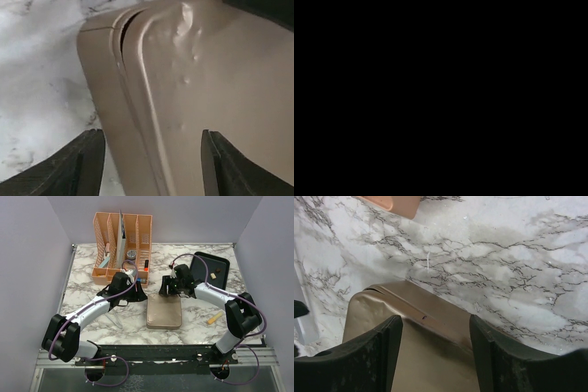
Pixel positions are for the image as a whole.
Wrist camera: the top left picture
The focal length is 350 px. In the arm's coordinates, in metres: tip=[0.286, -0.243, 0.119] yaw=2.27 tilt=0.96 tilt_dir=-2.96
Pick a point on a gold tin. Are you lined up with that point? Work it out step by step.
Gold tin: pixel (244, 99)
Going straight down, the gripper lands at: (69, 113)
Gap right in the picture ≈ 0.095 m
Gap up in the picture ≈ 0.009 m
Picture right, in the arm's axes = (cos(yaw), sin(yaw)) = (cos(2.27), sin(2.27)) = (-0.644, 0.765)
Picture up, in the arm's axes = (-sin(yaw), cos(yaw)) = (-0.765, -0.644)
Move = gap right × picture right + gap up × picture up = 0.095 × (-0.644, 0.765) + 0.009 × (-0.765, -0.644) = (-0.068, 0.067) m
Goal = tip + move = (0.286, -0.243) + (-0.068, 0.067) = (0.218, -0.176) m
Length of the move = √((-0.068)² + 0.067²) = 0.095 m
Lined up (within 0.02 m)? 0.095 ≥ 0.02, so no
